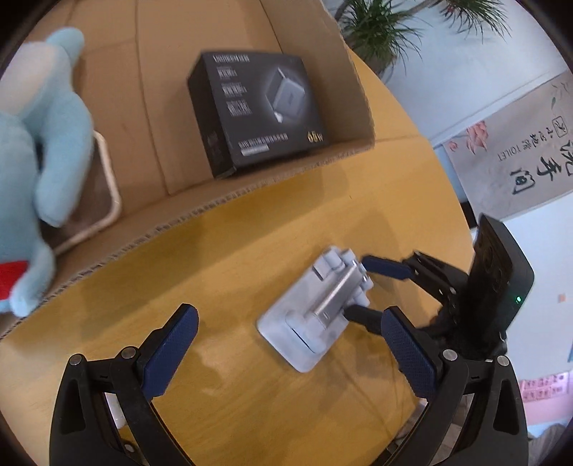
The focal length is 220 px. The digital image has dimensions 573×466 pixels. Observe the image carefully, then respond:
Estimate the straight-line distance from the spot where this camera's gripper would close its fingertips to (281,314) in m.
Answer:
0.048

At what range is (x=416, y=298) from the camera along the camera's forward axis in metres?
0.278

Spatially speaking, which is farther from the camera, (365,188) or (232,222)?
(365,188)

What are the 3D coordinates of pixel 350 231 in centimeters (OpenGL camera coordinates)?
(6.7, 1.1, -23.2)

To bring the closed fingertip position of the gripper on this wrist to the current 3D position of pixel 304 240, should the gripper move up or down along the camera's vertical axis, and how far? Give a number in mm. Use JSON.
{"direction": "up", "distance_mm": 36}

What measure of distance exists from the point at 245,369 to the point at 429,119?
1.971 meters

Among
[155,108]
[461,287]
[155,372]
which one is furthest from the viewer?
[461,287]

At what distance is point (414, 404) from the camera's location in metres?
0.236

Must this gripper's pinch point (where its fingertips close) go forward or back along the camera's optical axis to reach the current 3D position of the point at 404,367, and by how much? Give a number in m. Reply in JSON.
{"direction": "back", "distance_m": 0.057}

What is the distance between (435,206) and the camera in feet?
1.236

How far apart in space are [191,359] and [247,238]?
10.3 centimetres

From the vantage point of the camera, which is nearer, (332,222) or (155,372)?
(155,372)

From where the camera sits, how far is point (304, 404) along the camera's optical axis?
0.527 ft

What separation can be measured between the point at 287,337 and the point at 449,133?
6.468 feet

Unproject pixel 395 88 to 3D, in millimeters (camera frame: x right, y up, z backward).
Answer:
(849, 1207, -1283)

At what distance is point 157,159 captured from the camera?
0.455 ft

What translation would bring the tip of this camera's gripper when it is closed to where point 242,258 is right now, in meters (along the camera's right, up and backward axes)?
(-0.034, 0.022, -0.038)

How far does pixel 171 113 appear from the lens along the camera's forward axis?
139mm

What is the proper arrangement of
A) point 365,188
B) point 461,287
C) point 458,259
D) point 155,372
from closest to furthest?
point 155,372 → point 461,287 → point 365,188 → point 458,259

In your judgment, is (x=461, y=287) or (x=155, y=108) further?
(x=461, y=287)

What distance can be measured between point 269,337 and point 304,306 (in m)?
0.040

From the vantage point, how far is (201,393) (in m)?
0.126

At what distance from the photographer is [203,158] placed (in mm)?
163

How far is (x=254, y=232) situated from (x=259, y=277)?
0.036 meters

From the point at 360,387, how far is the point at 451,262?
0.337m

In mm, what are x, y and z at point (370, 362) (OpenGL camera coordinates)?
(91, -133, -207)

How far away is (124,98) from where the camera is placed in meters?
0.109
